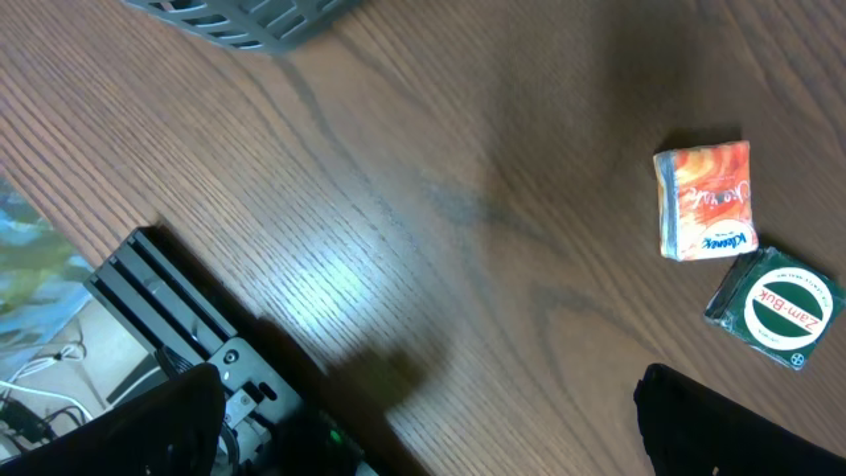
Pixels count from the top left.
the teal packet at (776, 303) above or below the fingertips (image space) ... Above.
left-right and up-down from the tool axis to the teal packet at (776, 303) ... Right 23 cm, down 9 cm.
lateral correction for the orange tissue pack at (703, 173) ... Right.
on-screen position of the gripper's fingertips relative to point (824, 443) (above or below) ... Above.
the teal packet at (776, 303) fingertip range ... 30 cm.
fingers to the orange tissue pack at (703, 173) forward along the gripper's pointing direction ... 19 cm.
